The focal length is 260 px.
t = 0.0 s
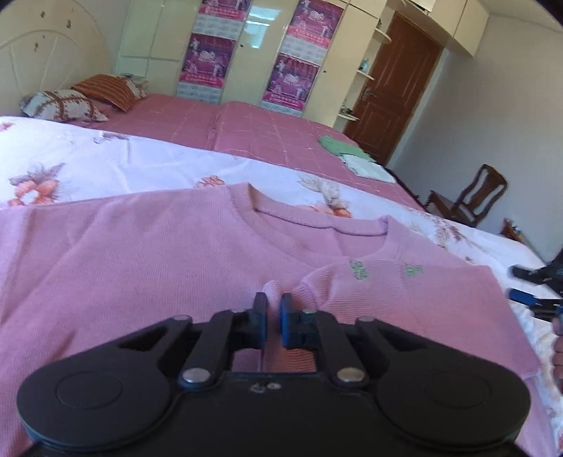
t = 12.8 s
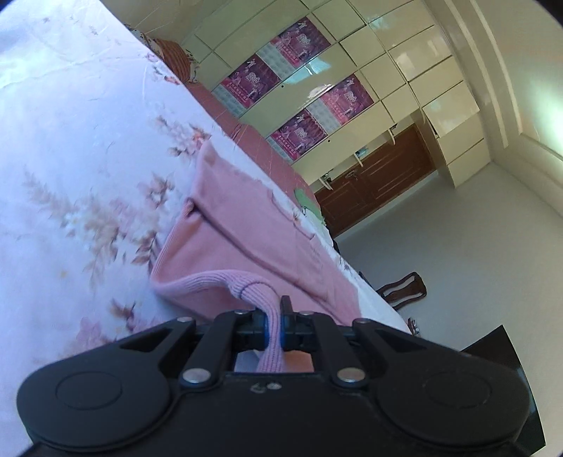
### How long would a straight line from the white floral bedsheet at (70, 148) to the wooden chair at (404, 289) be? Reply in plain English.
roughly 2853 mm

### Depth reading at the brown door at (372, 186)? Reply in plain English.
Looks like 3229 mm.

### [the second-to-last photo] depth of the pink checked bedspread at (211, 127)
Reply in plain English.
Depth: 1145 mm.

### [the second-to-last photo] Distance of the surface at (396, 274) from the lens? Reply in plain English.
It's roughly 201 mm from the lens.

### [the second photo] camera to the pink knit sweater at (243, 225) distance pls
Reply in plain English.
That's 379 mm.

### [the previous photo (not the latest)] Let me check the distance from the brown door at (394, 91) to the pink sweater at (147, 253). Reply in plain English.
About 3100 mm apart.

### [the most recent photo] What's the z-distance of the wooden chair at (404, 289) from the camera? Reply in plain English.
Depth: 2489 mm.

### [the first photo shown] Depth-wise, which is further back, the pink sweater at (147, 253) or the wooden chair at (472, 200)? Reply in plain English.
the wooden chair

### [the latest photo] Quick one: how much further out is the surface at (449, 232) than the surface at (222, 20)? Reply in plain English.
Roughly 831 mm.

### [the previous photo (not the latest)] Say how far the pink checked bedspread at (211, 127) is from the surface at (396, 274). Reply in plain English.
1170 mm

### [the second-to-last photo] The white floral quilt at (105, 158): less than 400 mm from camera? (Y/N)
Y.

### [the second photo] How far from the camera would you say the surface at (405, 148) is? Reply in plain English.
Looks like 2871 mm.

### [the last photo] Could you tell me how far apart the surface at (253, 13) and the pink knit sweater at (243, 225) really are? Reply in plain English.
Best guess: 2288 mm.

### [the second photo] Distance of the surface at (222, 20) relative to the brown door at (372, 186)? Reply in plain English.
That's roughly 2636 mm.

